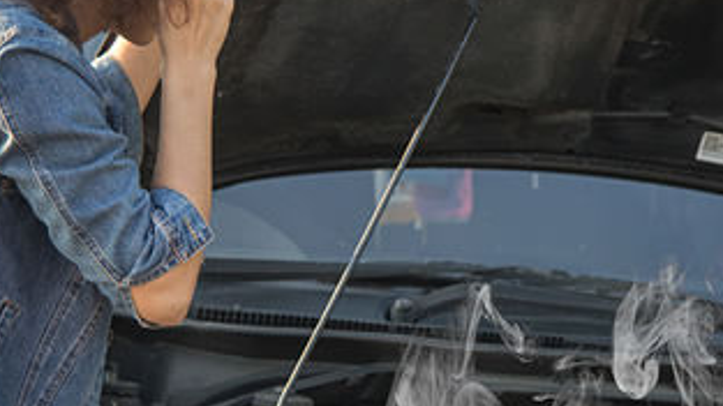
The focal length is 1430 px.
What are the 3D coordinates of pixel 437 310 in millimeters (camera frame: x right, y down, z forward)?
(153, 216, 2868)

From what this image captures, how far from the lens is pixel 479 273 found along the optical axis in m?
2.98

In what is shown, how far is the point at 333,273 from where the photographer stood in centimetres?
291

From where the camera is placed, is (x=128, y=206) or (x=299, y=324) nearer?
(x=128, y=206)

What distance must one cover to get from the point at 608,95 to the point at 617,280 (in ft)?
1.27

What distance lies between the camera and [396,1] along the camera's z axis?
267cm

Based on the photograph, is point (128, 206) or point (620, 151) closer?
point (128, 206)

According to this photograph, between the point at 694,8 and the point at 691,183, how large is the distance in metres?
0.45

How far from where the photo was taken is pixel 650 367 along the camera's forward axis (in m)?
2.80

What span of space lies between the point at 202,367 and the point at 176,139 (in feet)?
3.87

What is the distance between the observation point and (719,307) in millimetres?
2946

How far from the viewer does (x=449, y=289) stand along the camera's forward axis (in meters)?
2.89

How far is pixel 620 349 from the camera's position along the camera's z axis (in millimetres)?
2819

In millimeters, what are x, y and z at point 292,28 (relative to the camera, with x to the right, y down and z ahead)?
(-129, -325, 2681)

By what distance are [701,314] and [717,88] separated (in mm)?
463

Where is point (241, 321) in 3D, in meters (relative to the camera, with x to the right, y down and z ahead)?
(-0.24, 0.23, 2.82)

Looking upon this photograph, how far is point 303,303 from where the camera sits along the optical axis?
2.86 meters

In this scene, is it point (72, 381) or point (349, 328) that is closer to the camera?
point (72, 381)

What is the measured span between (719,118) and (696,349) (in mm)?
488

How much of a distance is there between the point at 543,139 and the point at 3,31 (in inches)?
63.1

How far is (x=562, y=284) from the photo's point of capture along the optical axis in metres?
2.97
